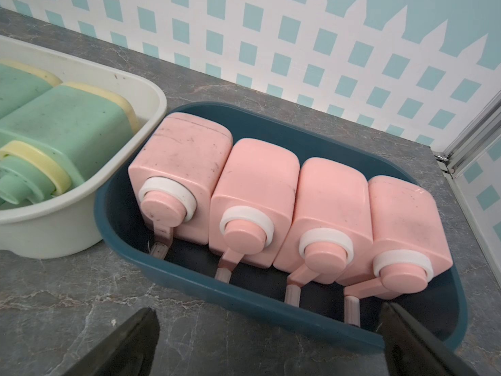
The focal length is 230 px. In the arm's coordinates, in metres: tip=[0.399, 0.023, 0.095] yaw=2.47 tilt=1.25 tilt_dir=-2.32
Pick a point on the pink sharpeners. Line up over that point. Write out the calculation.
Pink sharpeners: at (257, 188)
Where the gripper would land: (241, 368)
Gap right in the image ≈ -0.008 m (measured parallel to the ground, though from here the point appears right of the landing spot)
Gap up in the image ≈ 0.079 m
Image right, in the arm's axes = (cos(yaw), sin(yaw)) = (cos(2.47), sin(2.47)) = (-0.783, 0.622)
Image up, in the arm's axes = (-sin(yaw), cos(yaw)) = (-0.622, -0.783)
Move = gap right · image right + gap up · image up = -0.008 · (-0.783, 0.622) + 0.079 · (-0.622, -0.783) = (-0.043, -0.067) m
Target = tip + move = (0.399, 0.023) + (-0.043, -0.067) = (0.356, -0.044) m
Distance to move = √((-0.043)² + (-0.067)²) = 0.080 m
Lined up before moving (within 0.02 m)? 0.080 ≥ 0.02, so no
